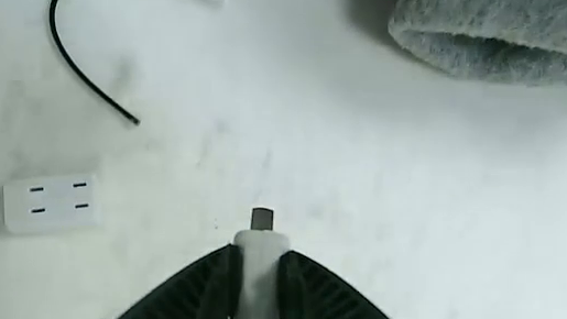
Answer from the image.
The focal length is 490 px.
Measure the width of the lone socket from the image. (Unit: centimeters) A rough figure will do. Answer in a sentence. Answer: The true width of the lone socket is 3 centimeters.
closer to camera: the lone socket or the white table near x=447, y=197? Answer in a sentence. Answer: When the lone socket and the white table are compared by distance to the camera, the closer is the lone socket.
